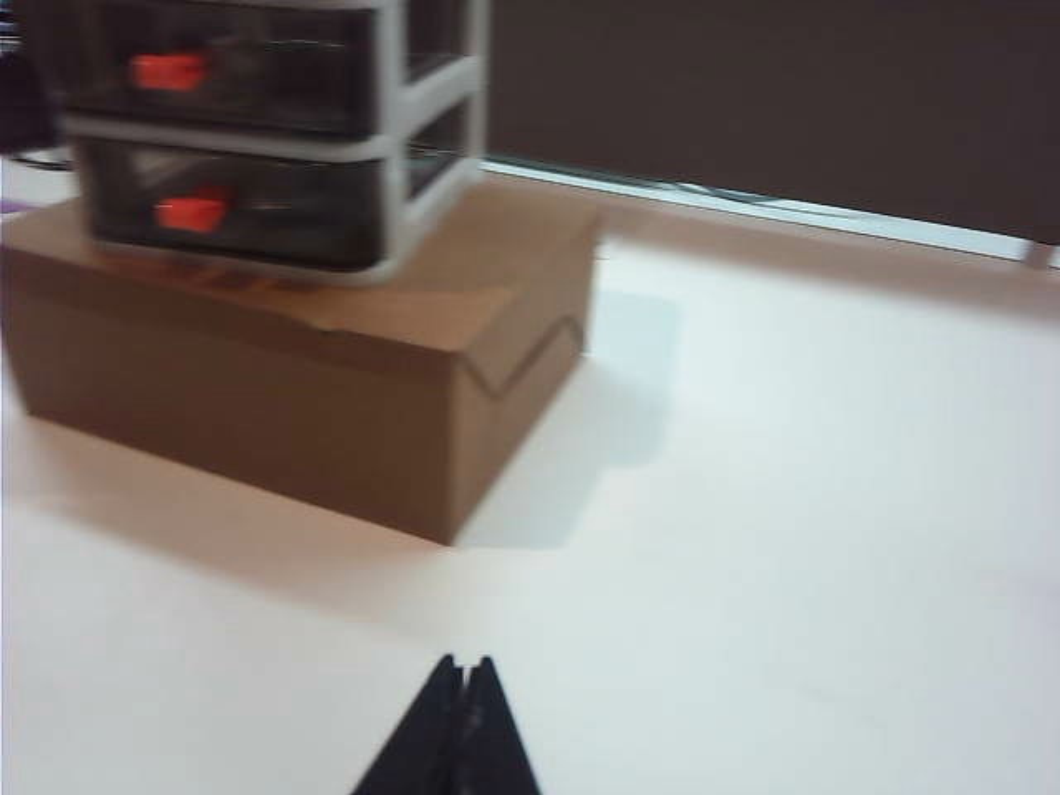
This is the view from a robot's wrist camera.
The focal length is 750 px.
Find the distance between the bottom drawer at column 303, row 214 and the camera. Report lengths in m. Reply in plain English. The z-distance from the camera to the bottom drawer at column 303, row 214 is 0.283 metres.
Does the bottom drawer at column 303, row 214 surpass 0.053 metres in width? No
how long is the thing, the bottom drawer at column 303, row 214
Report lengths in m. Reply in plain English. In the real world, the longest dimension of the bottom drawer at column 303, row 214 is about 0.114 metres.
Between the bottom drawer at column 303, row 214 and the brown cardboard box at column 376, row 404, how far is it? Report lengths in m. Reply in plain English. Measured point to point, the brown cardboard box at column 376, row 404 and the bottom drawer at column 303, row 214 are 0.077 metres apart.
